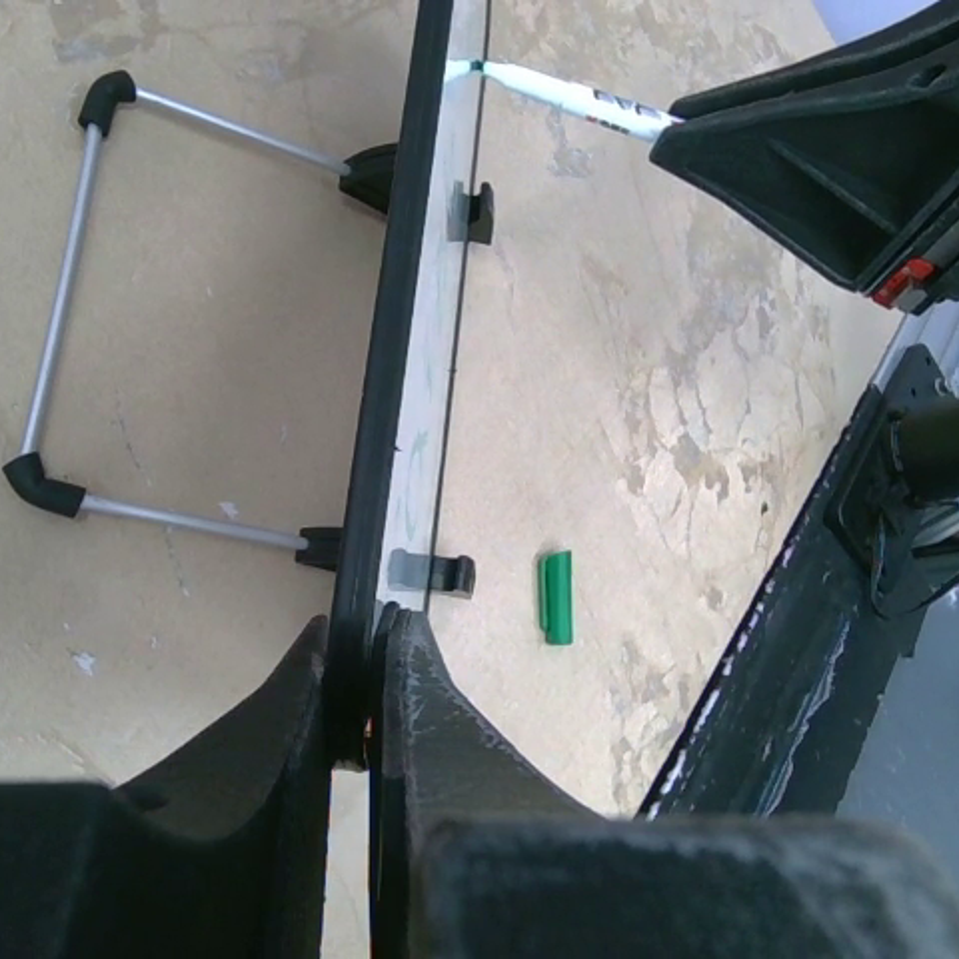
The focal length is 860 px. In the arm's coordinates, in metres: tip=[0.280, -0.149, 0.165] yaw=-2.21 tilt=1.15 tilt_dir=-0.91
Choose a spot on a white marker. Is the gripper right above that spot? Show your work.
White marker: pixel (612, 110)
Going straight down, the gripper lands at: (139, 663)
Gap right in the picture: about 0.111 m
Gap up in the picture: about 0.178 m
Picture right, in the arm's axes = (cos(yaw), sin(yaw)) = (cos(-2.21), sin(-2.21)) = (-0.597, -0.803)
Picture up, in the arm's axes = (-sin(yaw), cos(yaw)) = (0.803, -0.597)
Move = gap right * picture right + gap up * picture up = 0.111 * (-0.597, -0.803) + 0.178 * (0.803, -0.597) = (0.077, -0.195) m
Goal = tip + move = (0.280, -0.149) + (0.077, -0.195) = (0.357, -0.344) m
Distance to move = sqrt(0.077^2 + (-0.195)^2) = 0.210 m
Lined up (within 0.02 m)? 0.210 >= 0.02, so no
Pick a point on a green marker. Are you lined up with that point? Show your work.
Green marker: pixel (560, 564)
Going straight down, the gripper lands at: (139, 663)
Gap right in the picture: about 0.182 m
Gap up in the picture: about 0.048 m
Picture right, in the arm's axes = (cos(yaw), sin(yaw)) = (cos(-2.21), sin(-2.21)) = (-0.597, -0.803)
Picture up, in the arm's axes = (-sin(yaw), cos(yaw)) = (0.803, -0.597)
Move = gap right * picture right + gap up * picture up = 0.182 * (-0.597, -0.803) + 0.048 * (0.803, -0.597) = (-0.070, -0.175) m
Goal = tip + move = (0.280, -0.149) + (-0.070, -0.175) = (0.210, -0.324) m
Distance to move = sqrt((-0.070)^2 + (-0.175)^2) = 0.188 m
Lined up (within 0.02 m)? 0.188 >= 0.02, so no
